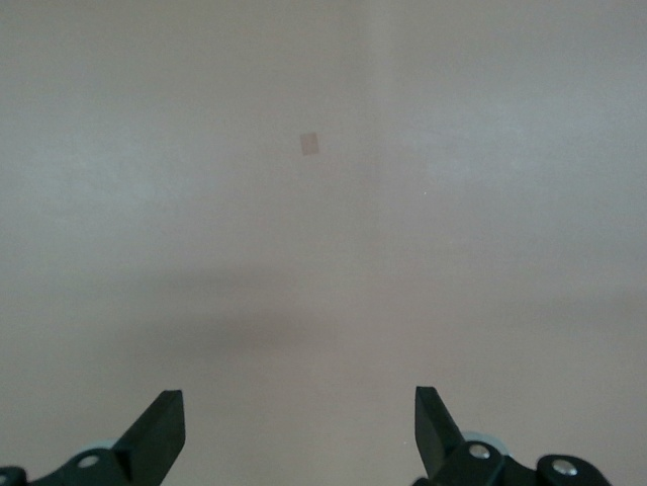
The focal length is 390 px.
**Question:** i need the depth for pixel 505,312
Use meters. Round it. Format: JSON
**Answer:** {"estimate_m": 0.57}

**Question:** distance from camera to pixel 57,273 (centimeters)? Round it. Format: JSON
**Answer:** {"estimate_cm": 60}

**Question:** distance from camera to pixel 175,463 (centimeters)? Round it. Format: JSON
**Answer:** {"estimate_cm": 62}

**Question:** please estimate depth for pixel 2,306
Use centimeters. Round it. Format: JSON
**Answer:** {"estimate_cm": 61}

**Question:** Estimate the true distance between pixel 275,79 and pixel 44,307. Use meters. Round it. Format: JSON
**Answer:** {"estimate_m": 0.50}

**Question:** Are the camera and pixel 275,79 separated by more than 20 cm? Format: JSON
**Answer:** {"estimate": true}

